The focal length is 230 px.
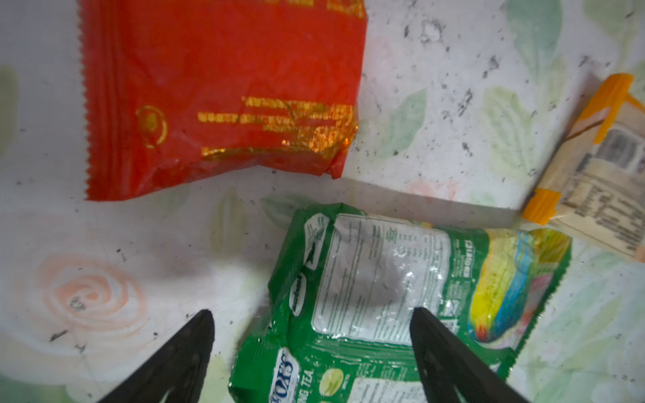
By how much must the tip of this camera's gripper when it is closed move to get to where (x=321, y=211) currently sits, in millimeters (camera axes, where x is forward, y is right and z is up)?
(9, 4, 44)

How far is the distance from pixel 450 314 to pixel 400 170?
71 millimetres

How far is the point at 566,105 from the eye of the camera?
0.412 ft

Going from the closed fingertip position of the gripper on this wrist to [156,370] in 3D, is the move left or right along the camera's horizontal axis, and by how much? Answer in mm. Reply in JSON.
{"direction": "left", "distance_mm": 44}

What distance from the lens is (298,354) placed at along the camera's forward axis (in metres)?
0.111

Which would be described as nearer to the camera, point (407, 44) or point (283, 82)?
point (283, 82)

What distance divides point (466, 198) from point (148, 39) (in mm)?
158

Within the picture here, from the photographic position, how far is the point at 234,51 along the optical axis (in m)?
0.070

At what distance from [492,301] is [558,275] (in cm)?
4.7

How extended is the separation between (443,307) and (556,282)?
0.075m

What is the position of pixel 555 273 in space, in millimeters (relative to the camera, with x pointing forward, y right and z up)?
(125, 133, -41)

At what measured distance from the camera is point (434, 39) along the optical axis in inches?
4.13

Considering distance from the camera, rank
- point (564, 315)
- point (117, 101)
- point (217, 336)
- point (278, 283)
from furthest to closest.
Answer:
point (564, 315), point (217, 336), point (278, 283), point (117, 101)

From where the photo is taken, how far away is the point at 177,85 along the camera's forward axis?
0.229 ft

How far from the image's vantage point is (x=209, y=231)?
0.361 ft

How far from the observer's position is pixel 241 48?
0.230 ft

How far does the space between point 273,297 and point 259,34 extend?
3.83 inches

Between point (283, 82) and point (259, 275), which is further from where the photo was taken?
point (259, 275)

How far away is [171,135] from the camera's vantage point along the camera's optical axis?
0.234 feet

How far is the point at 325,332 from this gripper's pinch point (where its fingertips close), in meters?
0.016

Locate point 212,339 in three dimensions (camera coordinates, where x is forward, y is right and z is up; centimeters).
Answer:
(9.4, -4.3, -5.7)

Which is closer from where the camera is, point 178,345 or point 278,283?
point 178,345

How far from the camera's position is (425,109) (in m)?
0.113

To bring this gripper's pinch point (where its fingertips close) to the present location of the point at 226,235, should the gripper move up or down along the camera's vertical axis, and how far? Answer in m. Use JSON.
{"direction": "up", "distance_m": 0.032}

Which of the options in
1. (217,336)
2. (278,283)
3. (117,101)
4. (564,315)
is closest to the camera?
(117,101)

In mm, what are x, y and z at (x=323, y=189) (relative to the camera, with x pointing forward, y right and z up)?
(114, 4, 2)

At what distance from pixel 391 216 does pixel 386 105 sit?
5.4 centimetres
